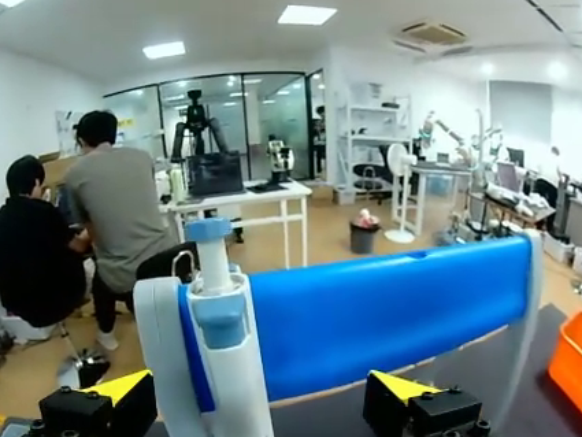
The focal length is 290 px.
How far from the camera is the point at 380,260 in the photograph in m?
0.154

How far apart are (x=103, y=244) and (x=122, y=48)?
362.5 centimetres

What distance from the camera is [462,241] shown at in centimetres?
236.9

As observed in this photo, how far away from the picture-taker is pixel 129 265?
975 mm

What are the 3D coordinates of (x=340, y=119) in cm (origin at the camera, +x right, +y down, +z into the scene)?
(79.7, -157.8, 440.6)

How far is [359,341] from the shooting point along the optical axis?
143 millimetres

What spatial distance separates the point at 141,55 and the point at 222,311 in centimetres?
496.0

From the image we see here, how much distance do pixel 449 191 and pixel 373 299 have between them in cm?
498.2

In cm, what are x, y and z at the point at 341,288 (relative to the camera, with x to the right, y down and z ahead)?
(2.6, 3.4, 14.0)

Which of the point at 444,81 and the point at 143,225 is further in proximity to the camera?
the point at 444,81

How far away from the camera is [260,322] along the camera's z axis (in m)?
0.130

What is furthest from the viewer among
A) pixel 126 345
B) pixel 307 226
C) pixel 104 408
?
pixel 307 226

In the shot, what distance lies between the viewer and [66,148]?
304.0 centimetres

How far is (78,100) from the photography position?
339.7 cm

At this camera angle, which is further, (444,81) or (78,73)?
(444,81)

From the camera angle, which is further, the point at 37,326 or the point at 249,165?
the point at 249,165

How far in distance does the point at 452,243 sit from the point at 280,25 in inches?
132.95

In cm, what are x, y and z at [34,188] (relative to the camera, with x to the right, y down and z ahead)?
(-115.1, -20.5, 95.0)

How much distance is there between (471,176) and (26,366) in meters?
3.852

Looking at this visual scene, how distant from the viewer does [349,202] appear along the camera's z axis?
4.138m

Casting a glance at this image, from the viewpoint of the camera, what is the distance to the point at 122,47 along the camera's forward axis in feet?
9.947

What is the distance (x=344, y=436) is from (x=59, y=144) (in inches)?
165.85

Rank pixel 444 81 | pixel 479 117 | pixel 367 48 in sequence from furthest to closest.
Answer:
1. pixel 444 81
2. pixel 367 48
3. pixel 479 117
